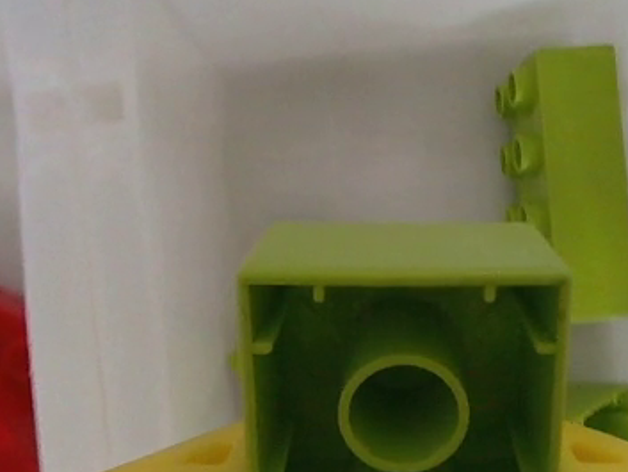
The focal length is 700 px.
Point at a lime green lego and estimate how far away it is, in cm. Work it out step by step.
Location: (559, 104)
Opposite edges: (553, 49), (578, 321)
Span in pixels = sqrt((578 - 553)^2 + (321 - 49)^2) = 273 px
Actual span: about 6.3 cm
Depth = focal length * actual span / span in pixels = 700 * 6.3 / 273 = 16.2 cm
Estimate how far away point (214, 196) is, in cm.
17.8
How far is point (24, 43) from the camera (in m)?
0.114
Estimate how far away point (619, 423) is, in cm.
17.1
